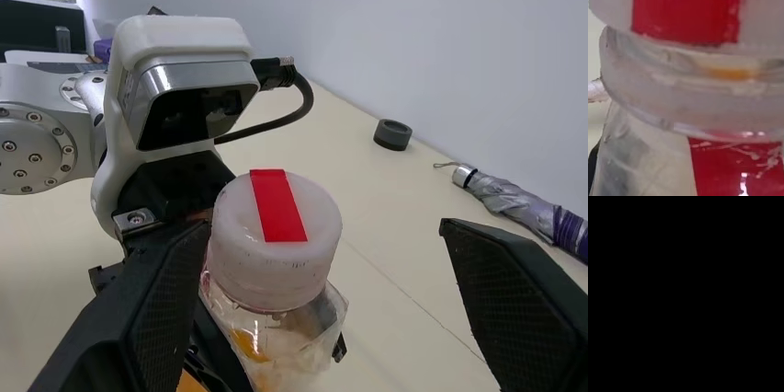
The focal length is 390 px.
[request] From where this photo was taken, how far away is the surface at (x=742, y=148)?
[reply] 2.5 inches
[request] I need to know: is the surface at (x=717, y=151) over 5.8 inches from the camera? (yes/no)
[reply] no
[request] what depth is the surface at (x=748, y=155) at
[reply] 2.4 inches
